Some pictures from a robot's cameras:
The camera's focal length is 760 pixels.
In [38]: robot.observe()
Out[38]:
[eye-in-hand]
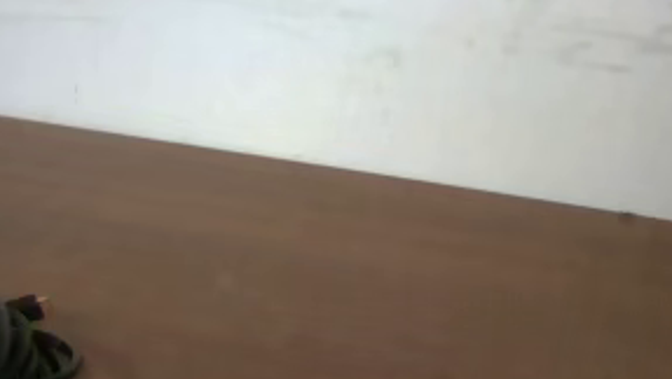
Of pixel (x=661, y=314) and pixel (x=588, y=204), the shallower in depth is pixel (x=661, y=314).
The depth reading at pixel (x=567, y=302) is 472 mm.
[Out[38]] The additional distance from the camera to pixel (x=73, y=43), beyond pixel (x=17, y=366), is 303 mm.
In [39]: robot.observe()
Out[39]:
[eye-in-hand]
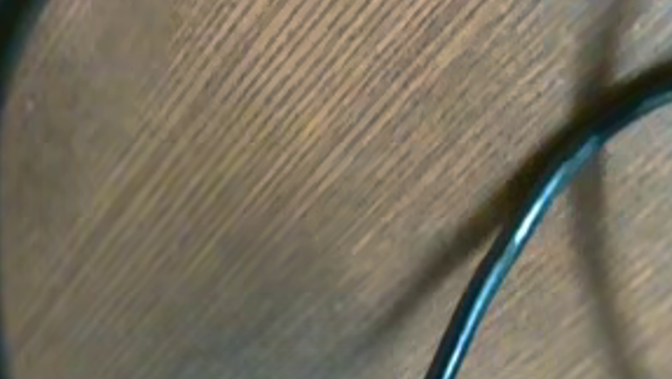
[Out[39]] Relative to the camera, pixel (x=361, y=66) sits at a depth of 157 mm.
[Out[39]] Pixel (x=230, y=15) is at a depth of 161 mm.
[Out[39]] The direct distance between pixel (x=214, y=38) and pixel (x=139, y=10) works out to 17 mm.
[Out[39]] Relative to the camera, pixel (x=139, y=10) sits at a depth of 166 mm.
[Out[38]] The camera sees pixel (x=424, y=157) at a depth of 628 mm.
